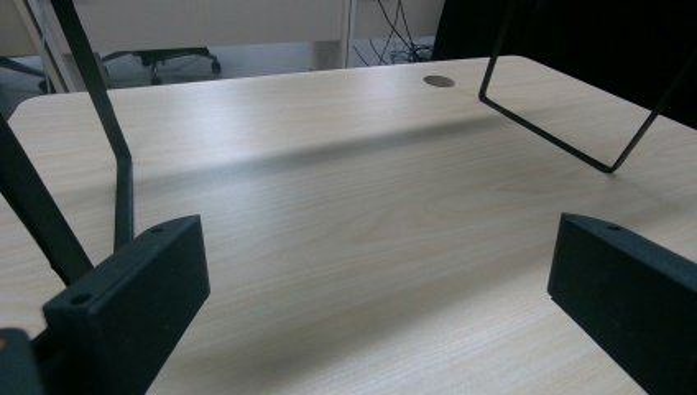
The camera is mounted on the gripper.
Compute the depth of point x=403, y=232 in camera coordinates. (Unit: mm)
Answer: 246
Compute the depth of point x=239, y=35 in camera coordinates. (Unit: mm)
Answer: 1446
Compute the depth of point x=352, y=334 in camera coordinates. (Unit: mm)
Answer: 183
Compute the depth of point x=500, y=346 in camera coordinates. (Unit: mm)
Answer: 182
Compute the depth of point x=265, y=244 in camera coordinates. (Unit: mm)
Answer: 230
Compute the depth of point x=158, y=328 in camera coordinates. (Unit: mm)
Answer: 71
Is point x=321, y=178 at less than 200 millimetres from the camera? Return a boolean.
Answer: false
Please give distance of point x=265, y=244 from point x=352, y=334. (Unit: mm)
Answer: 83
